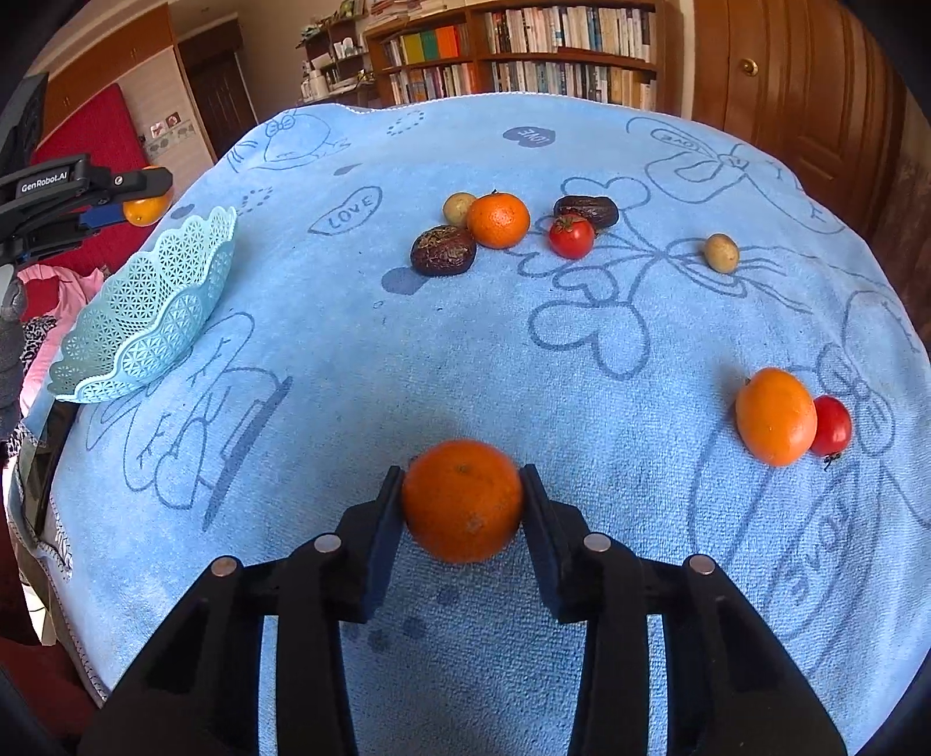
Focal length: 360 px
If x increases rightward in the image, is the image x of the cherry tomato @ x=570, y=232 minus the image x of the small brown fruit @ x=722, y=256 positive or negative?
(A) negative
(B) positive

A

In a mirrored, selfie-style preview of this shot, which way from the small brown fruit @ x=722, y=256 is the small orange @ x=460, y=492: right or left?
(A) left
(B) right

B

